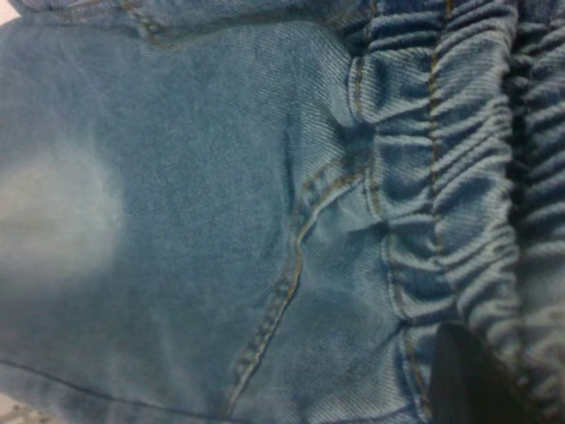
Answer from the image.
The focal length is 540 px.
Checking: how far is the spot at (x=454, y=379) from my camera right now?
The spot at (x=454, y=379) sits about 10.3 centimetres away.
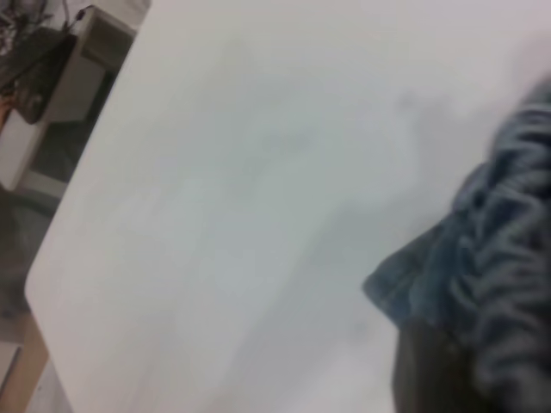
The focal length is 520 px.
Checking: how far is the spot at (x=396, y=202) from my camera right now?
The spot at (x=396, y=202) sits about 33.8 centimetres away.
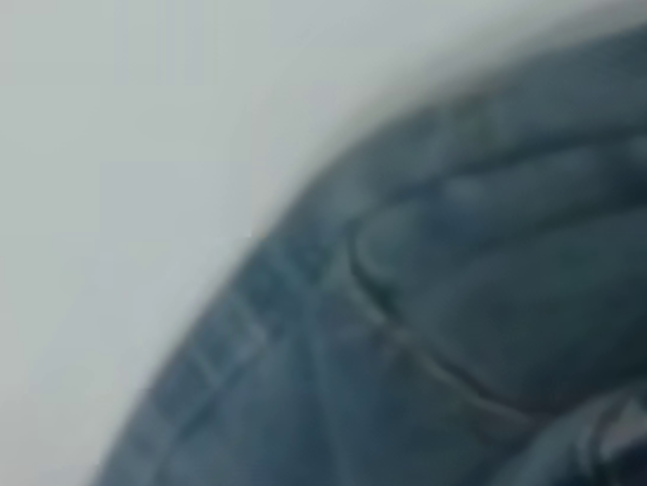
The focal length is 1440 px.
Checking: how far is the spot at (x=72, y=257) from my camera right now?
The spot at (x=72, y=257) sits about 34.6 centimetres away.
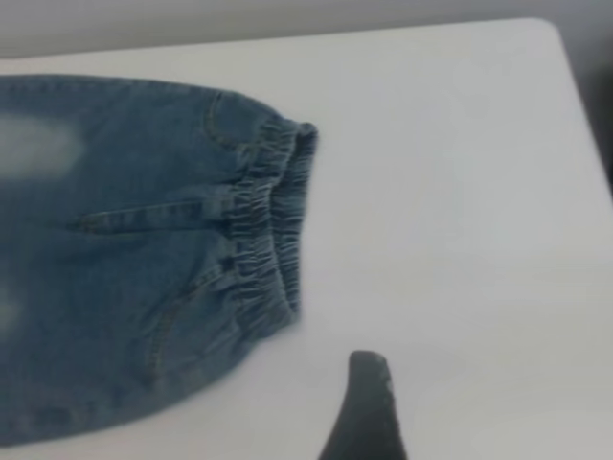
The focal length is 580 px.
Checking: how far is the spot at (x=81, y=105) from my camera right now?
The spot at (x=81, y=105) sits about 65.9 centimetres away.
